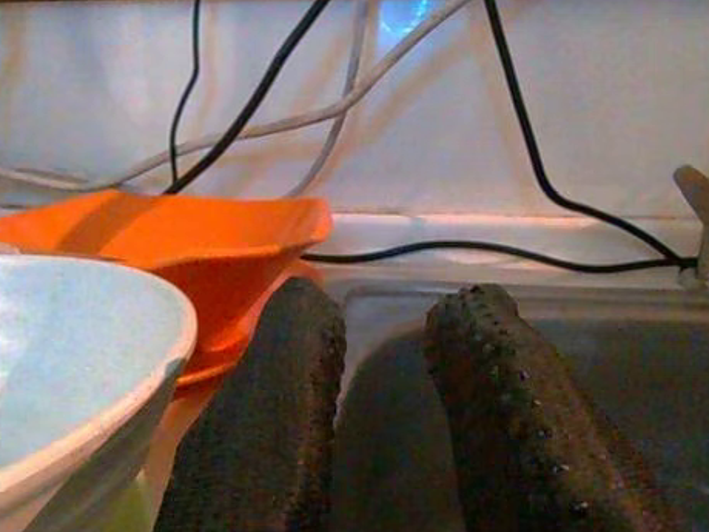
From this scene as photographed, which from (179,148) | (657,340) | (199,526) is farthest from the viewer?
(179,148)

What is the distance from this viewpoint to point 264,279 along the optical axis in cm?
27.1

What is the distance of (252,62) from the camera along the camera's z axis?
0.46 metres

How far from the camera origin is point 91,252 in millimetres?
374

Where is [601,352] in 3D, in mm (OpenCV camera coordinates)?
(154, 54, 384)

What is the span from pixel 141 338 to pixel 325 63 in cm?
34.1

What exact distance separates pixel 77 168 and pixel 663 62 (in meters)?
0.45

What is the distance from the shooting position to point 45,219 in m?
0.37

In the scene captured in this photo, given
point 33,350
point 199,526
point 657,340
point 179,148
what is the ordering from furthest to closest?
point 179,148, point 657,340, point 33,350, point 199,526

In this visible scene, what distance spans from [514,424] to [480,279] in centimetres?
36.3

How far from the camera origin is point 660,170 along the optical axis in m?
0.45

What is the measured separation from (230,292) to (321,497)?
0.20 metres

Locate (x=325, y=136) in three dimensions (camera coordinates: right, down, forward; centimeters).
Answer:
(-2.1, -9.7, 46.0)

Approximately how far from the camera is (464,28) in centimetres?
43.1

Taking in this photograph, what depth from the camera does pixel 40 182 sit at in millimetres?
488

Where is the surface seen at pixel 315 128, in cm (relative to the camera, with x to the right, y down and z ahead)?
(-2.9, -10.2, 45.9)

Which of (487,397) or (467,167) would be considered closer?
(487,397)

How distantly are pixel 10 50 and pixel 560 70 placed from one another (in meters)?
0.43

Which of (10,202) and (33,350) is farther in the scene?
(10,202)

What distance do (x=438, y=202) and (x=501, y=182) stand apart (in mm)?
49

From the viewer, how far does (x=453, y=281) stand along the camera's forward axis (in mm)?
412

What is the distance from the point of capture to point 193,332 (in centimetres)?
13.4

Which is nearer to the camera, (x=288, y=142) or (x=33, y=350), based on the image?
(x=33, y=350)
